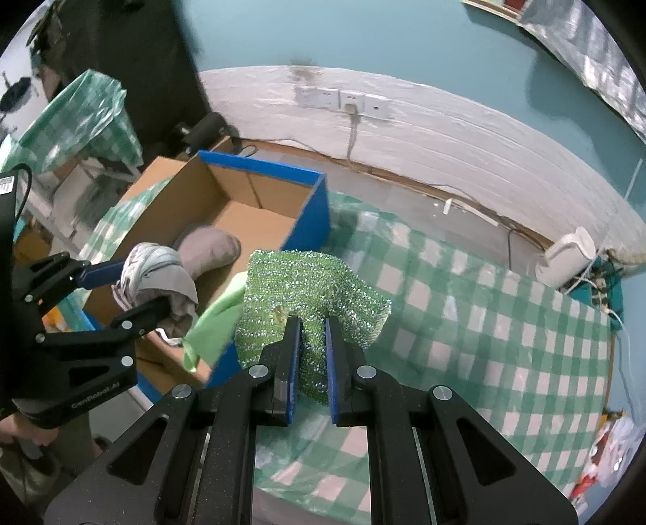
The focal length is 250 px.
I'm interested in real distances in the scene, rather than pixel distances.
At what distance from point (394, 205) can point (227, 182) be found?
637 millimetres

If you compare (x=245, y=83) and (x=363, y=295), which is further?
(x=245, y=83)

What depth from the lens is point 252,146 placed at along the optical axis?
107.0cm

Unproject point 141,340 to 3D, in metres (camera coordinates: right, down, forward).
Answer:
(-0.264, 0.121, 0.305)

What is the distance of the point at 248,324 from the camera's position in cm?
13.8

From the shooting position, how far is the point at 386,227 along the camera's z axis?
342 millimetres

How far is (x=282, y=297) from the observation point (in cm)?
13.4

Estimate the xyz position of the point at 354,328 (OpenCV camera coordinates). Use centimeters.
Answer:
(2.3, 3.6, 12.8)

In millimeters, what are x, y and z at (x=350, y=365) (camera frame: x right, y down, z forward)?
(14, 38, 84)

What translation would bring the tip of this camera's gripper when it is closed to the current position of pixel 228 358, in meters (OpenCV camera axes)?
(-0.073, 0.046, 0.065)

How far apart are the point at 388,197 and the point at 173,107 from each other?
38.07 inches

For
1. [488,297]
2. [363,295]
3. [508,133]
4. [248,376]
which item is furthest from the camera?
[508,133]

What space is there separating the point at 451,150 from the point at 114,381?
2.947 ft

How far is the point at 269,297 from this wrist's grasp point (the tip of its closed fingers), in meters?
0.031

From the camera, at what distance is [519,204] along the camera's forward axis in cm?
64.5

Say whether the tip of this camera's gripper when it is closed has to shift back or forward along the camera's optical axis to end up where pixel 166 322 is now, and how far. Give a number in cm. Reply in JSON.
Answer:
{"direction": "forward", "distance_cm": 2.8}

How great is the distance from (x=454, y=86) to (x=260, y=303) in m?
0.738

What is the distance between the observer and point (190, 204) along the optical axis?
368 millimetres

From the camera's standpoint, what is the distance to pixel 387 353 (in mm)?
278

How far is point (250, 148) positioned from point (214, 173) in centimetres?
80.4

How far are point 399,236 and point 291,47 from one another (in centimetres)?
72.6

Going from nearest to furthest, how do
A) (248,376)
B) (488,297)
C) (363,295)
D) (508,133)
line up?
1. (248,376)
2. (363,295)
3. (488,297)
4. (508,133)

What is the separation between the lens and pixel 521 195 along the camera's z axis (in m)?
0.613

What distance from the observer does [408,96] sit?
22.91 inches

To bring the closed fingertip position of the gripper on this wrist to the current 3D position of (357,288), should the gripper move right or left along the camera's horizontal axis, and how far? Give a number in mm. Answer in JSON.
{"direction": "right", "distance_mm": 23}

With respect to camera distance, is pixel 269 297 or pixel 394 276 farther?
pixel 394 276

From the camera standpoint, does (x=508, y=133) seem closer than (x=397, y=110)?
Yes
